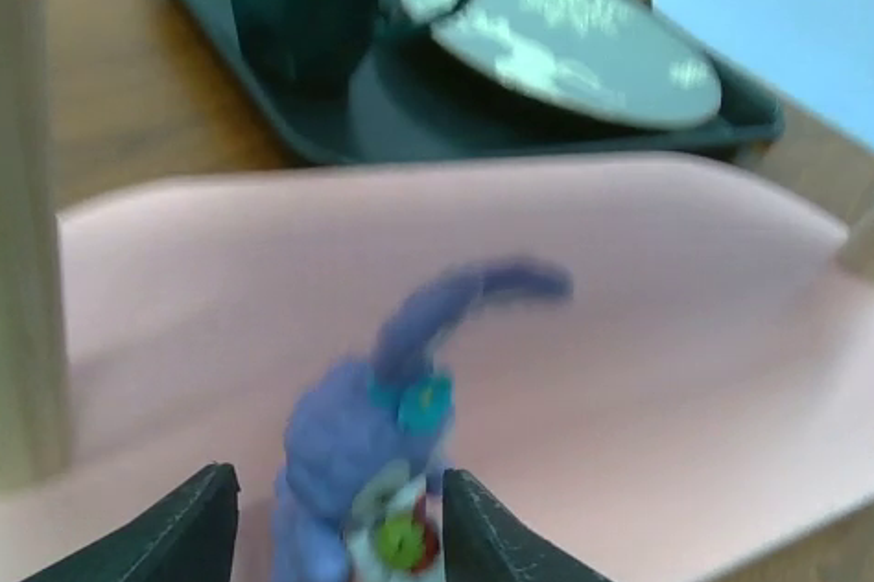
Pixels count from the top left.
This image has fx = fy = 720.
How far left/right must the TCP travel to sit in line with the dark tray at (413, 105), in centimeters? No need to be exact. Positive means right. 3
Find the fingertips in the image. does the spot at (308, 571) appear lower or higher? Lower.
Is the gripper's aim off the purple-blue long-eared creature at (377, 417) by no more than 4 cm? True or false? True.
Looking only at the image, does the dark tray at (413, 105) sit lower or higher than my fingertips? Higher.
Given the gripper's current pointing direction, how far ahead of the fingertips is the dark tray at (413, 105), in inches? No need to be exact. 10
